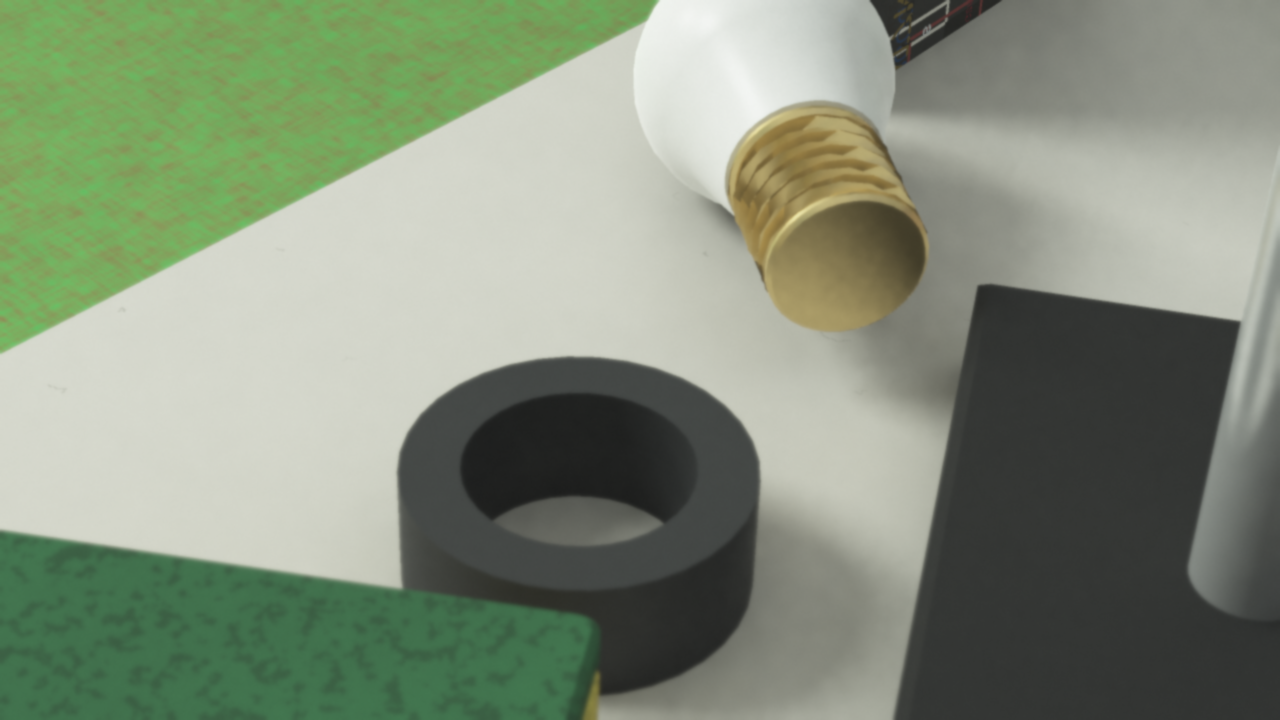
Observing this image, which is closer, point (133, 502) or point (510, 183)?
point (133, 502)

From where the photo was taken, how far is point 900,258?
1.218 ft

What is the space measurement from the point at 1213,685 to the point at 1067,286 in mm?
109

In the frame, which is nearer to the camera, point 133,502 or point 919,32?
point 133,502

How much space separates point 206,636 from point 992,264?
17.2 cm

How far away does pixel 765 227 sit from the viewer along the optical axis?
0.372m

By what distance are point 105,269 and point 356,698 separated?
1.381 meters

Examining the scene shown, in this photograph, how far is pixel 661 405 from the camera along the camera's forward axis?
34.7 centimetres

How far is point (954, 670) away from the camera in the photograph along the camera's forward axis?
311mm

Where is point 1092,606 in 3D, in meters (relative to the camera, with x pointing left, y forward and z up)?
(-0.058, 0.321, -0.032)

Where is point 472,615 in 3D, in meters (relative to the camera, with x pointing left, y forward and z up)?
(0.019, 0.286, -0.029)

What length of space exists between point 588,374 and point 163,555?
0.079 m

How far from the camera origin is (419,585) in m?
0.332

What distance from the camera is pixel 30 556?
29.2cm

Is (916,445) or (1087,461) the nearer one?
(1087,461)

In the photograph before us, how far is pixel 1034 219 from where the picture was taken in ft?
1.378

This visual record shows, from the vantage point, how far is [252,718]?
0.272 metres
